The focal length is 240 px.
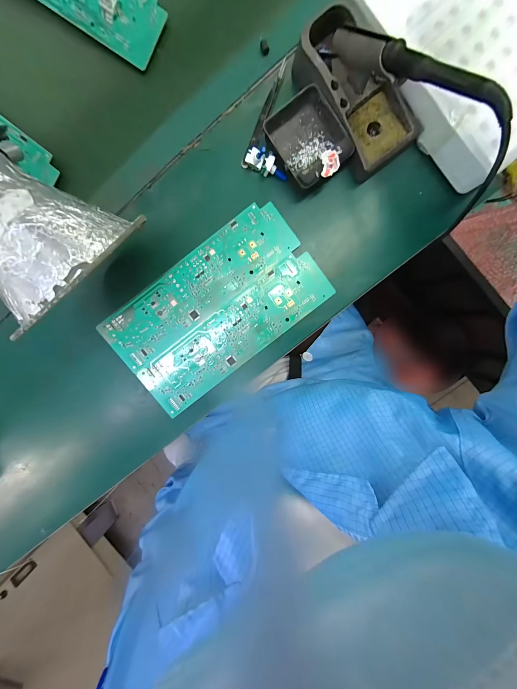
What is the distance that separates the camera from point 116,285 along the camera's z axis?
34.9 cm

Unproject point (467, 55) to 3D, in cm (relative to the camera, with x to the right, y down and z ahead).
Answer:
(23.9, -33.0, 27.4)

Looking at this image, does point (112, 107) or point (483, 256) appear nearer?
point (112, 107)

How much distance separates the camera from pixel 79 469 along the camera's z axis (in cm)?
74.0

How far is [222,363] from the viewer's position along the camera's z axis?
337mm

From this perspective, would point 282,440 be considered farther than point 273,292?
No

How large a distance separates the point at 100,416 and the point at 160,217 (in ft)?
2.14

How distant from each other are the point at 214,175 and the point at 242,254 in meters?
0.11

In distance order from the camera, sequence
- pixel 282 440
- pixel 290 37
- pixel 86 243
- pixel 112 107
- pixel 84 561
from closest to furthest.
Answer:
pixel 86 243 < pixel 282 440 < pixel 290 37 < pixel 112 107 < pixel 84 561

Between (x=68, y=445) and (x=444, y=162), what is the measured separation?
1.01 m

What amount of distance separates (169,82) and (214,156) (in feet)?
0.39

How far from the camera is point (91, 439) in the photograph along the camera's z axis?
0.73m

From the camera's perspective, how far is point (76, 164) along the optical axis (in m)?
0.33

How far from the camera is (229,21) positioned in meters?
0.30

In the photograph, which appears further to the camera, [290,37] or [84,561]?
[84,561]

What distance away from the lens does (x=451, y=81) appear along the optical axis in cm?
20.3

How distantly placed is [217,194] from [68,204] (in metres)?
0.19

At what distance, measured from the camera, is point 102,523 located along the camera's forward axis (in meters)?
1.15

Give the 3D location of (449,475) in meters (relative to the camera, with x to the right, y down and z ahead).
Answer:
(0.127, 0.087, 0.159)

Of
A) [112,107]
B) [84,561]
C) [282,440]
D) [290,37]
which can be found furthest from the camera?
[84,561]

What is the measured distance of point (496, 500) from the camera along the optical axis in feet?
0.51

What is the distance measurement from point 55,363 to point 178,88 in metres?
0.60

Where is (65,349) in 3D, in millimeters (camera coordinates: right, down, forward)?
(-473, 13, 587)
